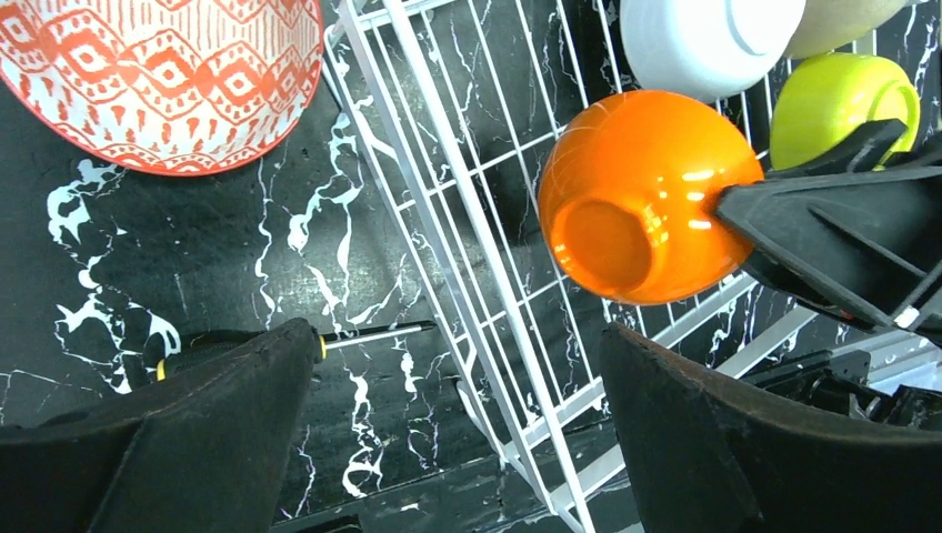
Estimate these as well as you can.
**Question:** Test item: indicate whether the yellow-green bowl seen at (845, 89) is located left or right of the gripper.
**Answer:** Right

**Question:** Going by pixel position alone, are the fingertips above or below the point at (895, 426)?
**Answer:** Above

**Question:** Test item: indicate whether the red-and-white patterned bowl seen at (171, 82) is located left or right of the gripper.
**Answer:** Left

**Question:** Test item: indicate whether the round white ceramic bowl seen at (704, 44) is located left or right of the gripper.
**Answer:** Right

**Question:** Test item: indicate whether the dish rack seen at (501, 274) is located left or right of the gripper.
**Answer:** Right

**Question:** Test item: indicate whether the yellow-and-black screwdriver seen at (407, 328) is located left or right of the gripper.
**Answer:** Left

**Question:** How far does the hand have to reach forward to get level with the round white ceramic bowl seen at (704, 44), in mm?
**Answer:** 174 millimetres

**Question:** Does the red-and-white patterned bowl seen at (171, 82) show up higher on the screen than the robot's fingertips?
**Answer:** Yes

